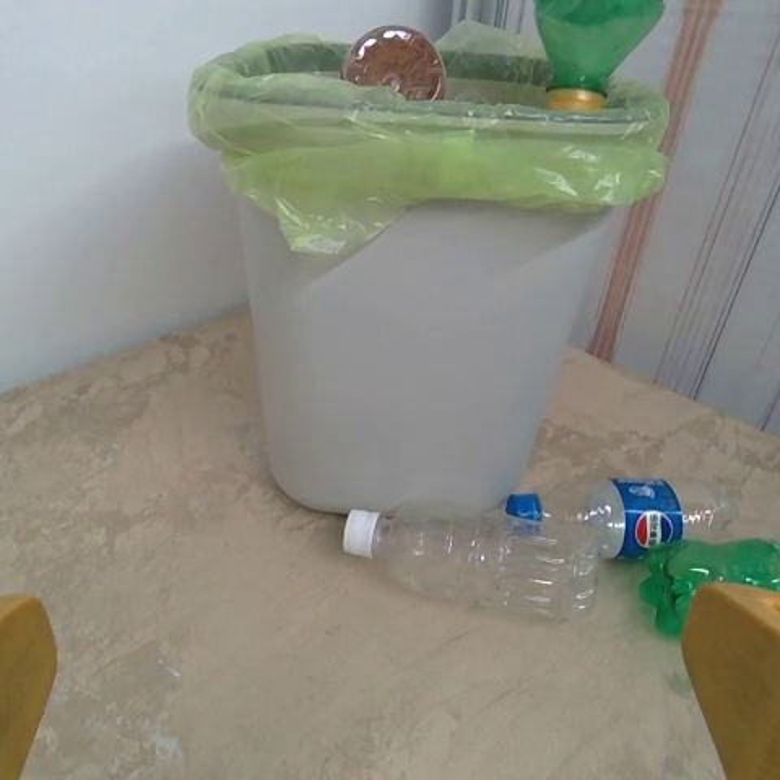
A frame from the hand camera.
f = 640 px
### From what you can see, is the plastic bottle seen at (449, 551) too wide to fit between fingers opened to 10 cm? Write 1 for yes and 0 for no.
0

### On screen, relative to the plastic bottle, is the bin seen at (423, 236) up or down?
up

